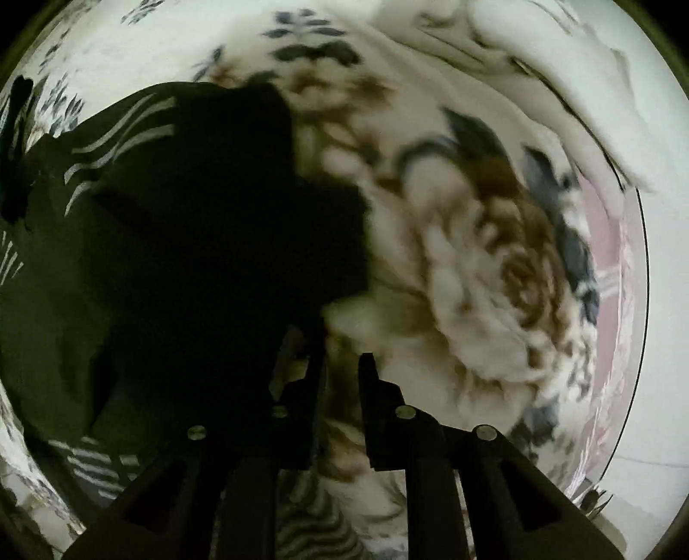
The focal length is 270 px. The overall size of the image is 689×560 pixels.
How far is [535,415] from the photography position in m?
0.145

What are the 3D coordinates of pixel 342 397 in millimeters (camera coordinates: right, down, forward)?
(0, 56, 131)

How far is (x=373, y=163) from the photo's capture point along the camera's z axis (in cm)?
12.2

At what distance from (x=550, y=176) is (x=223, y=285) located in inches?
8.68

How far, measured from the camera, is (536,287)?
134 mm

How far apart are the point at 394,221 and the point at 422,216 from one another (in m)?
0.015

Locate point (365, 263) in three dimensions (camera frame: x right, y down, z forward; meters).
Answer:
(0.011, -0.013, 0.127)

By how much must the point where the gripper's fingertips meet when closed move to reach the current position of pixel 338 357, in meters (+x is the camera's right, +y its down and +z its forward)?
(-0.003, -0.004, 0.001)

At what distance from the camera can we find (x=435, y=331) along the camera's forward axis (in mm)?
132

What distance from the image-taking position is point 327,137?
0.119 meters

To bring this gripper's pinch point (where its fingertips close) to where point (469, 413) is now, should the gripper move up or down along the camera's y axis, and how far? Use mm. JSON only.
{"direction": "down", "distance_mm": 39}

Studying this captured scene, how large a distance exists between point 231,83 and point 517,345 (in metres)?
0.238

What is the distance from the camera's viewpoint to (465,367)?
13.5 centimetres

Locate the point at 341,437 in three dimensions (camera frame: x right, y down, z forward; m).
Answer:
(0.000, 0.082, 0.132)

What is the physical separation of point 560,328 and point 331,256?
0.165 m

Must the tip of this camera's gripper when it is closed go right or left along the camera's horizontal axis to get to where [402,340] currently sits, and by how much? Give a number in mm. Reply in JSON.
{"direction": "right", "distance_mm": 30}

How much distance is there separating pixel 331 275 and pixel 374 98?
0.337 feet

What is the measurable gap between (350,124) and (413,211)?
0.187 ft

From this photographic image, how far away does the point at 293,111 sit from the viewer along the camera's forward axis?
4.60 inches

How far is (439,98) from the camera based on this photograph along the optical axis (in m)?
0.120

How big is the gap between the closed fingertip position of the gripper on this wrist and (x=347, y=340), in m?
0.012

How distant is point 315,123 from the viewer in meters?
0.118
